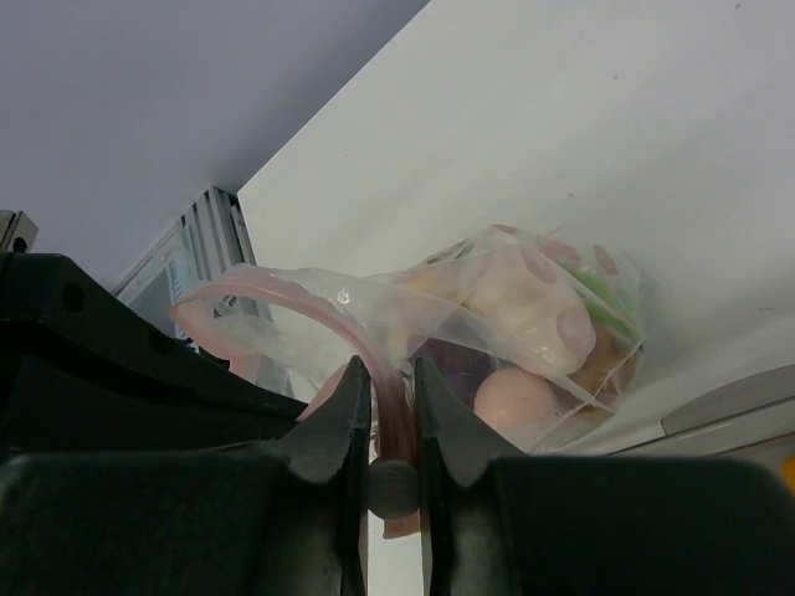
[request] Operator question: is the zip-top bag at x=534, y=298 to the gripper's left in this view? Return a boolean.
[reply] false
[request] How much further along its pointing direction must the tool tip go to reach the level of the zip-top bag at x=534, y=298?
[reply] ~0.092 m
